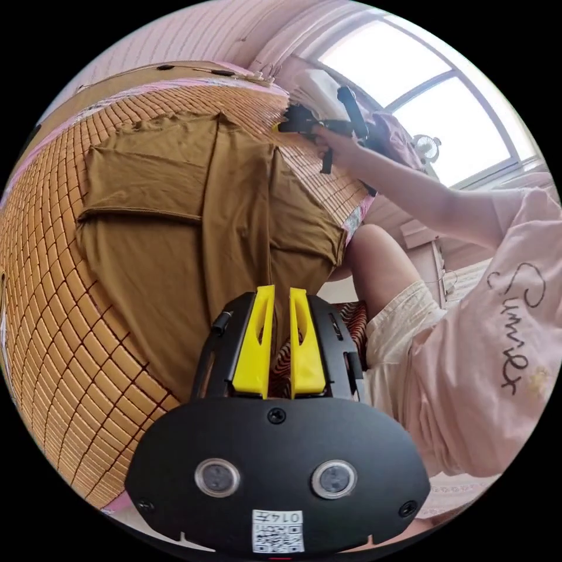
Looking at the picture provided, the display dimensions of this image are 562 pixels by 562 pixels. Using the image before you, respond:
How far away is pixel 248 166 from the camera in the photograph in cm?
29.4

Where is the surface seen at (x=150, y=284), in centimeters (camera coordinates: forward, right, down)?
(16.7, -16.8, -0.4)

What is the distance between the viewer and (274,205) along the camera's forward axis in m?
0.303

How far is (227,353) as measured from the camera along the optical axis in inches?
2.79

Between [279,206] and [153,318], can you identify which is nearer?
[153,318]

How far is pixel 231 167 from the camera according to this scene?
272 millimetres

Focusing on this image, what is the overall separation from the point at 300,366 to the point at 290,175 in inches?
16.84

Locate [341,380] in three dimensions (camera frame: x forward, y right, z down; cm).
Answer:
(6.1, 2.5, 4.0)

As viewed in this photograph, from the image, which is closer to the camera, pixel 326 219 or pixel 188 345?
pixel 188 345

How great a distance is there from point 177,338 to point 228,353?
15.0 centimetres

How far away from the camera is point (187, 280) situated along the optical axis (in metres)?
0.195

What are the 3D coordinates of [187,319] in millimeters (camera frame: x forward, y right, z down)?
(185, -122, 41)

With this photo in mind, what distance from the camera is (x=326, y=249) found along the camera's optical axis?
1.155ft

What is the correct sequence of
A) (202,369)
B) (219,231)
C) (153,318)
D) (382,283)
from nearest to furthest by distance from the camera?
(202,369), (153,318), (219,231), (382,283)

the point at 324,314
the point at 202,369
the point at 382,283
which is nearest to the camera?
the point at 202,369

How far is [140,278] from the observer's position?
0.161 m

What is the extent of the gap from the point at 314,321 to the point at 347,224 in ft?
1.528

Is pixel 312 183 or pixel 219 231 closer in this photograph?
pixel 219 231

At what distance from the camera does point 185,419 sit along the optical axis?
40 mm

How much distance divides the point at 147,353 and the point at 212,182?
28.1 cm

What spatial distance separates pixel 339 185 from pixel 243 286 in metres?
0.519

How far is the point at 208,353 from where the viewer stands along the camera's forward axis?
0.233ft

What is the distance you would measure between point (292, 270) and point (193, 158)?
0.295m
